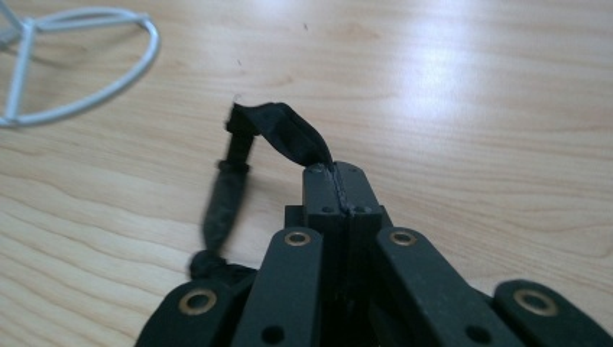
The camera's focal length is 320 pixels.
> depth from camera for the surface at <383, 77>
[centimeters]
20.1
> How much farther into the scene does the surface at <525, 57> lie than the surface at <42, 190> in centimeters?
4.4
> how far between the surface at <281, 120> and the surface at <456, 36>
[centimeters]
17.6
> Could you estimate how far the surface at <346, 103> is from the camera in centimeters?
18.8
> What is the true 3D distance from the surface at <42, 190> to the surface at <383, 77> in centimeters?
20.3
